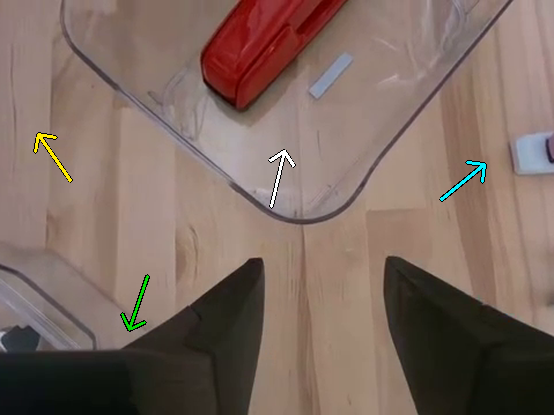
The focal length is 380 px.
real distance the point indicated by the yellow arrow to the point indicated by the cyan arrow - 335 mm
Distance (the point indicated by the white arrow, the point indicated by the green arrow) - 168 mm
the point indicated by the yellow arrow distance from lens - 283 mm
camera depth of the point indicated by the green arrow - 264 mm
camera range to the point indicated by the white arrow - 281 mm
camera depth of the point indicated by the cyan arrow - 280 mm
